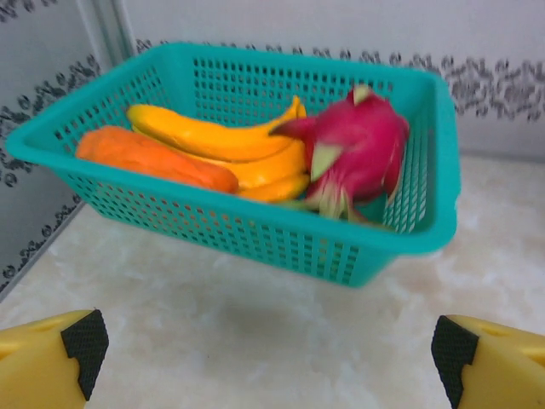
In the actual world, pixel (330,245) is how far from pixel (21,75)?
35.1 cm
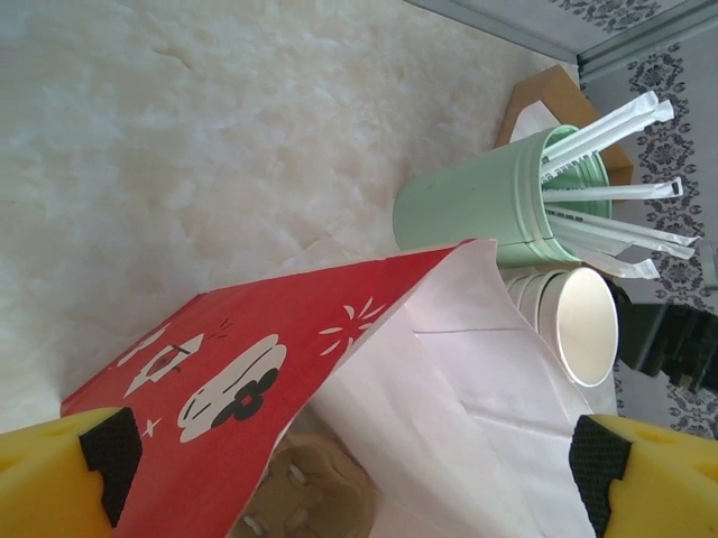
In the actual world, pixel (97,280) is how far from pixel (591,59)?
77.2 cm
